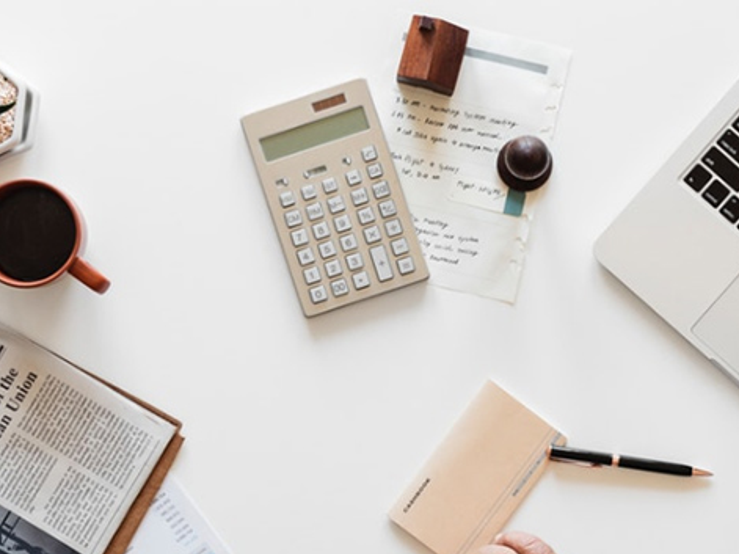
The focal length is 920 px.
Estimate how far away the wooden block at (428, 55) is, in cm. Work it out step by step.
Edge pixels: (442, 19), (423, 89)
True size across the view ≈ 7.2 cm
Size in pixels = √((442 − 423)² + (89 − 19)²) = 73 px
Depth = focal length × true size / size in pixels = 920 × 7.2 / 73 = 90.7 cm
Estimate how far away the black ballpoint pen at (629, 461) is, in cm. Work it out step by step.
Edge pixels: (546, 452), (712, 474)
True size across the view ≈ 17.3 cm
Size in pixels = √((712 − 546)² + (474 − 452)²) = 167 px
Depth = focal length × true size / size in pixels = 920 × 17.3 / 167 = 95.3 cm
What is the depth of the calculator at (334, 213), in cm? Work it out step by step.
Edge pixels: (301, 97), (367, 298)
True size across the view ≈ 21.6 cm
Size in pixels = √((367 − 301)² + (298 − 97)²) = 212 px
Depth = focal length × true size / size in pixels = 920 × 21.6 / 212 = 93.7 cm
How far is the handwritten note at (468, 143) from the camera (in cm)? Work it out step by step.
Edge pixels: (487, 32), (430, 283)
True size across the view ≈ 26.5 cm
Size in pixels = √((487 − 430)² + (283 − 32)²) = 257 px
Depth = focal length × true size / size in pixels = 920 × 26.5 / 257 = 94.9 cm
